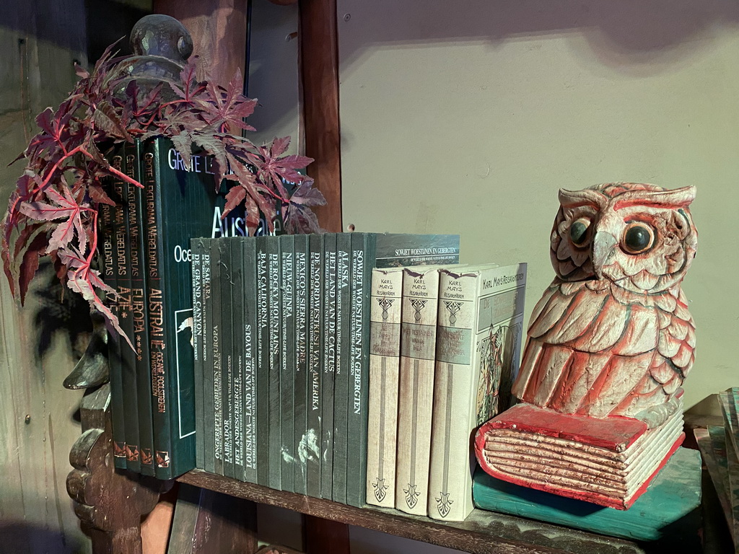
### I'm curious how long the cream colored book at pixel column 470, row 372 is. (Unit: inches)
9.1 inches

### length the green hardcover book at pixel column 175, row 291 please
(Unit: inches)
13.8 inches

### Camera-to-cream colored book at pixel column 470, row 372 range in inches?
26.3 inches

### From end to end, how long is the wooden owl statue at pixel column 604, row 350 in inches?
10.9 inches

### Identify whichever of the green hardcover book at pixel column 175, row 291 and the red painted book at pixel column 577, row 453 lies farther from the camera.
The green hardcover book

